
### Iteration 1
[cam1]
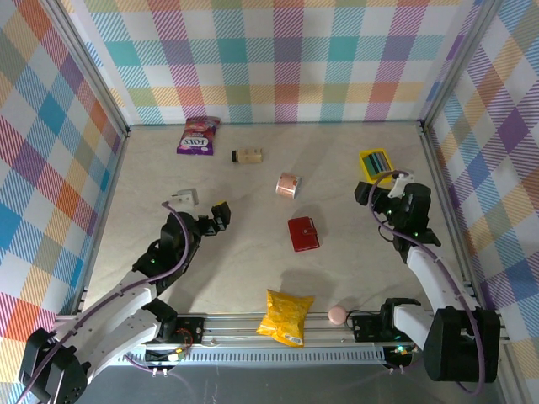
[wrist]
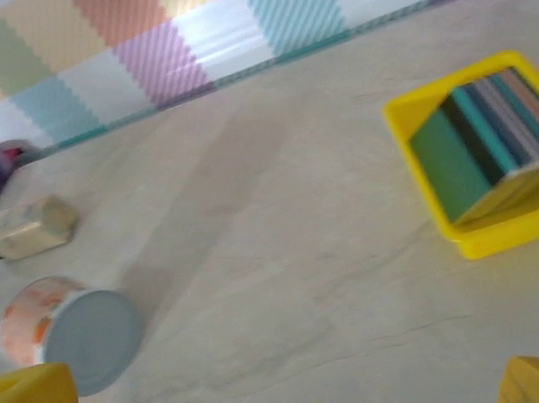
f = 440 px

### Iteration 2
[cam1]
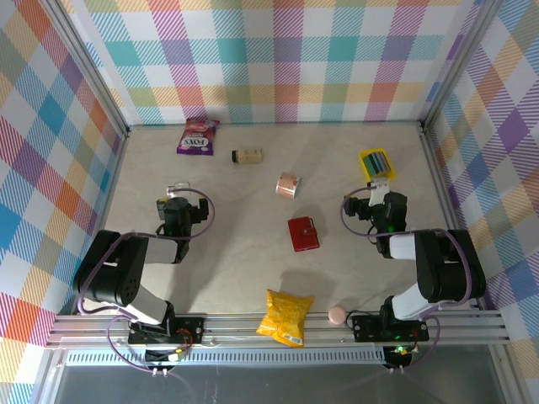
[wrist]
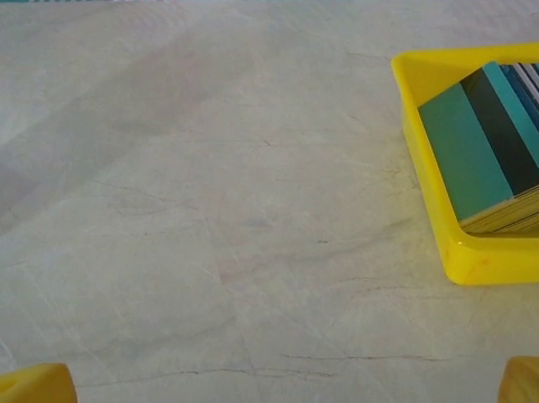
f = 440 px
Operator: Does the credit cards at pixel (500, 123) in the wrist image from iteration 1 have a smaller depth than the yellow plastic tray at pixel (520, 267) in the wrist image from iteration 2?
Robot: No
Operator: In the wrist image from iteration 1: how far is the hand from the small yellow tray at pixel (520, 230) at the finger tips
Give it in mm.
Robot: 202 mm
